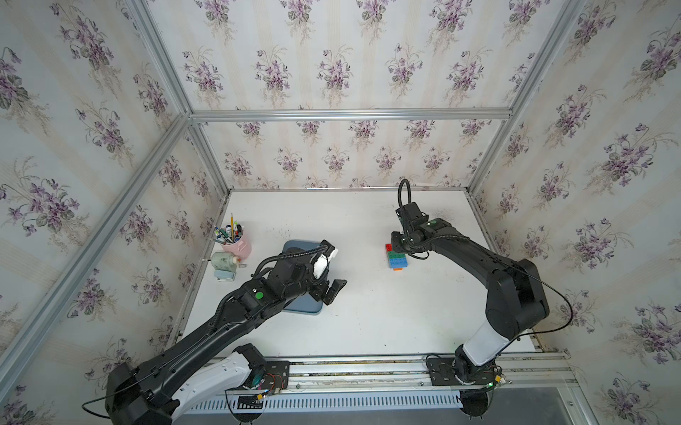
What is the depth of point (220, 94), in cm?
92.9
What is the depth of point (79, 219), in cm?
58.0
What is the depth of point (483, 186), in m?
1.213
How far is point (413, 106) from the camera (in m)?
0.986
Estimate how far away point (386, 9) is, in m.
0.763
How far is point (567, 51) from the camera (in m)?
0.773
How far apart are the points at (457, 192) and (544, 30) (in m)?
0.657
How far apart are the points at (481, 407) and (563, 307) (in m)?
0.393
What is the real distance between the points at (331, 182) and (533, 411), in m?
1.044
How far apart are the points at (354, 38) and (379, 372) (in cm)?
102.3
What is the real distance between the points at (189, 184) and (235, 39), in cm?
54.5
